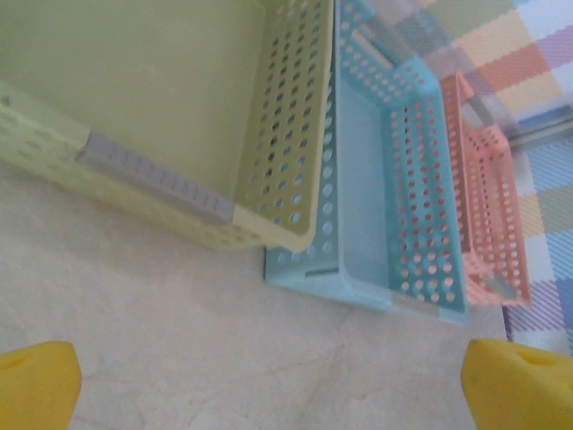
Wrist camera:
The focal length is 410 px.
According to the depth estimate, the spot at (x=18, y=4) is 22.9 cm from the camera.
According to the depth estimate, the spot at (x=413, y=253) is 45.8 cm from the camera.
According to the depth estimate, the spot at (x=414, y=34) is 61.8 cm from the camera.
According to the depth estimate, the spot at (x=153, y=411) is 24.2 cm from the camera.
